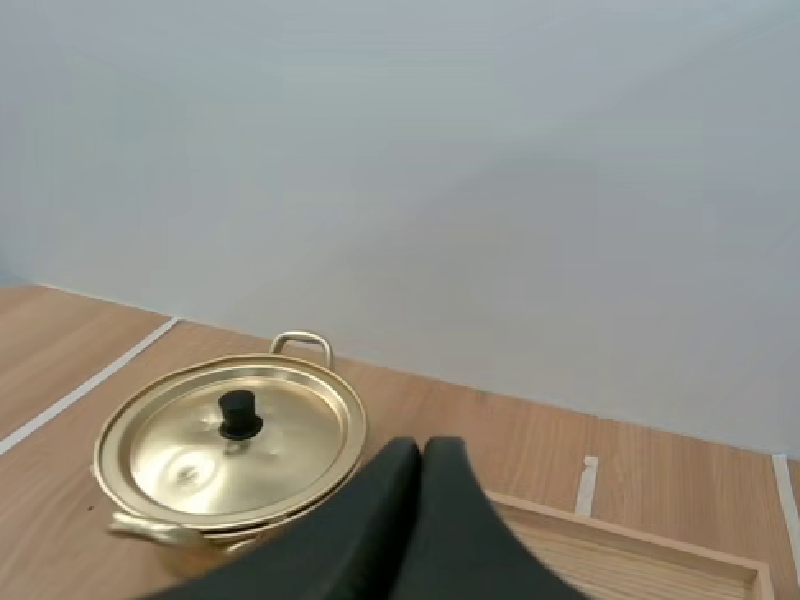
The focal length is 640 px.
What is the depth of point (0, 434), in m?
0.50
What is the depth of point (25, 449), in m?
0.49
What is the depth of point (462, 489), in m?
0.10
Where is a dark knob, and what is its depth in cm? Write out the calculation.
Position in the image: (242, 423)
Edge pixels: (240, 390), (240, 439)
Apparent span = 439 - 390 = 49 px
Real span: about 3.2 cm
Distance = focal length * real span / apparent span = 640 * 3.2 / 49 = 41.8 cm
